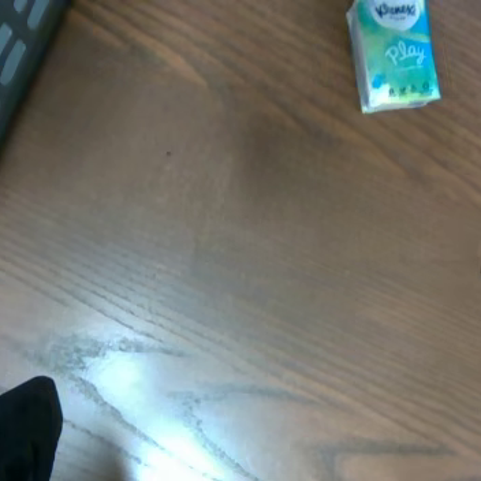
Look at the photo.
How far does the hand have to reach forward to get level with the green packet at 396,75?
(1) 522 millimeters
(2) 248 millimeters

2

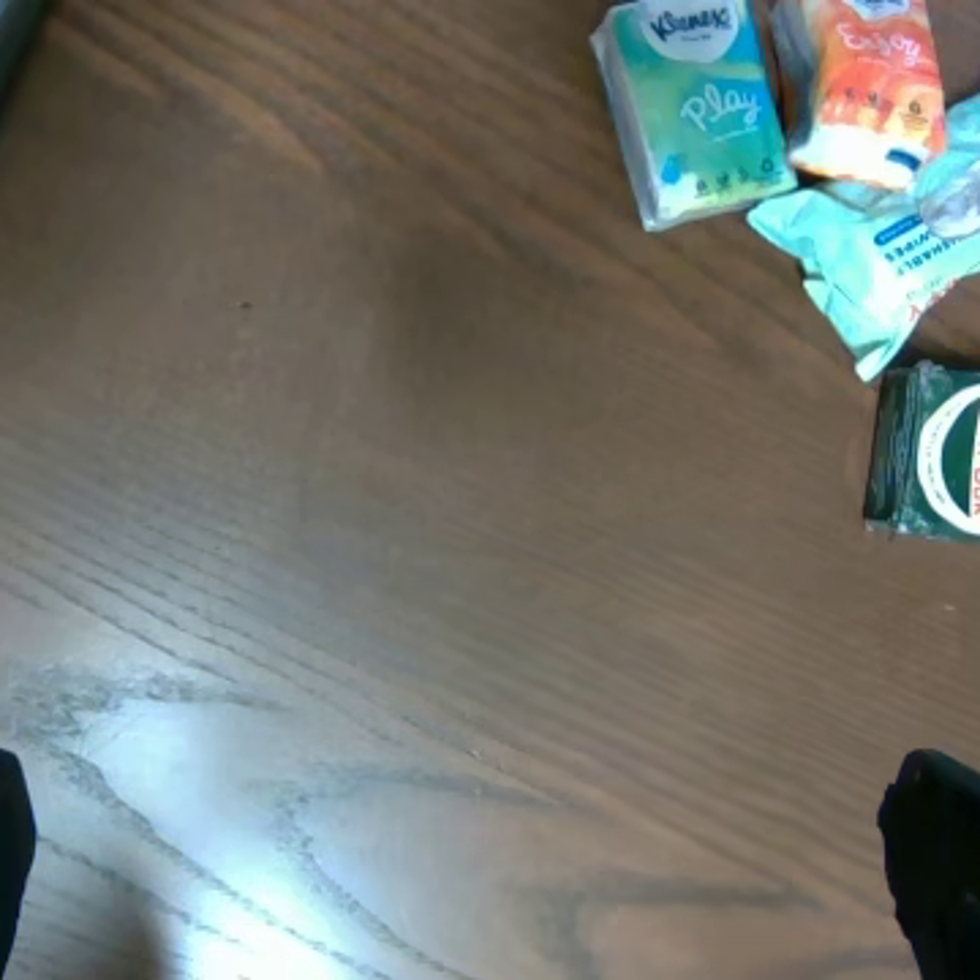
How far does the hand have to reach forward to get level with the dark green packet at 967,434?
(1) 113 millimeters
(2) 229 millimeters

2

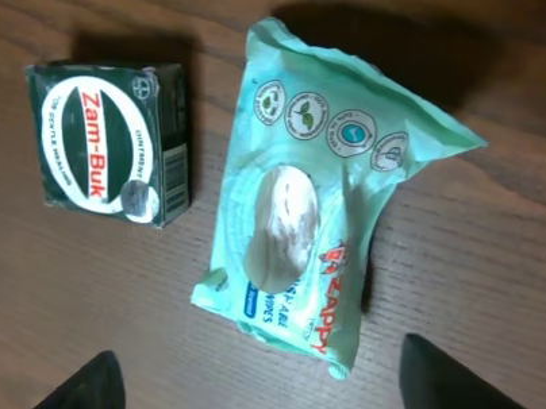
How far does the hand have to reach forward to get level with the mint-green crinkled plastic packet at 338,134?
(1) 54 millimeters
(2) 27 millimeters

1

